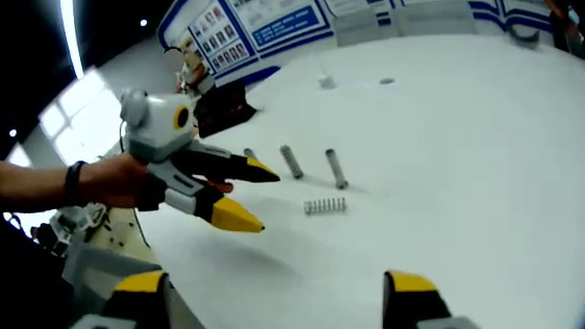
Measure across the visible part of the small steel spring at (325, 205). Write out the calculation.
True size ~ 5.2 cm
Edges: (304, 208), (345, 203)
Apparent size = sqrt((345 - 304)**2 + (208 - 203)**2) = 41 px
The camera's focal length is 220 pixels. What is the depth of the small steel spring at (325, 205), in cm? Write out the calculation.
Distance = focal length * true size / apparent size = 220 * 5.2 / 41 = 27.9 cm
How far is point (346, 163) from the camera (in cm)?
31.1
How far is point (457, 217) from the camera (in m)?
0.164
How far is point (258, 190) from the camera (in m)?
0.361
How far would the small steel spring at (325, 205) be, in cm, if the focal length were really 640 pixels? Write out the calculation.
Distance = focal length * true size / apparent size = 640 * 5.2 / 41 = 81.2 cm
